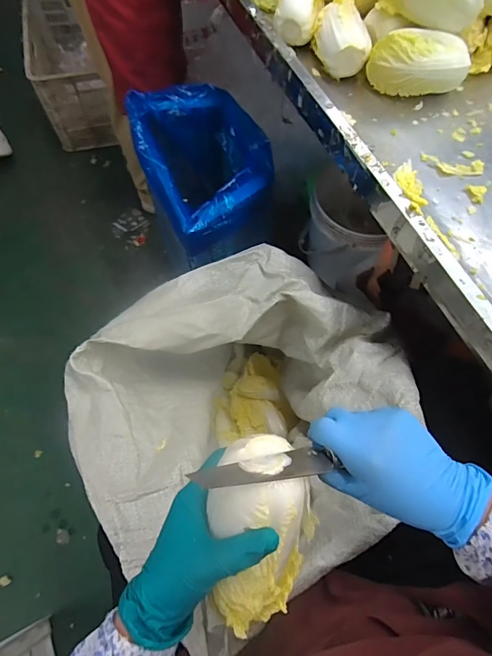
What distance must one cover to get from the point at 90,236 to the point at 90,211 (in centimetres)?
11.2

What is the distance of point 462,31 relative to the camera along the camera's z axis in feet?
1.815

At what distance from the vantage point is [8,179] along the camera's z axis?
1.665 meters

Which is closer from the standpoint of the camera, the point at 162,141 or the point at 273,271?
the point at 273,271

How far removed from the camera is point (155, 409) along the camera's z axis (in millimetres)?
626

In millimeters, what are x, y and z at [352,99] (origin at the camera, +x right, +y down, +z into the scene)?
(165, -354, 576)

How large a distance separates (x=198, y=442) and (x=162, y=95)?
0.775 meters

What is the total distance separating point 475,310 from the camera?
1.304 ft

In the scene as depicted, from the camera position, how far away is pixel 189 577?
0.279 meters

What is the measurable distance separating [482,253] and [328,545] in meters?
0.376

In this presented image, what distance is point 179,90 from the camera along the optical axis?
87.3cm

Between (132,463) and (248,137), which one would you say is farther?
(248,137)

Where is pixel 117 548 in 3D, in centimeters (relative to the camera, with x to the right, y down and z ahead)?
(-14.8, 25.4, 46.3)

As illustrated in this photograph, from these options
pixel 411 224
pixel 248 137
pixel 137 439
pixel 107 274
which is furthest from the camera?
pixel 107 274

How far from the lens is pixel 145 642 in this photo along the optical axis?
0.283 meters

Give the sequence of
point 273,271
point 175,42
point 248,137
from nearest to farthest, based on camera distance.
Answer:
point 273,271 < point 248,137 < point 175,42

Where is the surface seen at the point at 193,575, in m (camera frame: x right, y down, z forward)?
(-0.036, 0.172, 0.278)

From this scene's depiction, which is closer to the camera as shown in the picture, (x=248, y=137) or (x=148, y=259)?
(x=248, y=137)

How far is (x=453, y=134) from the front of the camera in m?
0.545

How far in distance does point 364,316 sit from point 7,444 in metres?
1.089

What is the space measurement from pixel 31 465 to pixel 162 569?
3.466 feet

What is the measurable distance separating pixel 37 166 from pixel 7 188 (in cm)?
16.4

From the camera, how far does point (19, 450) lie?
116.3cm
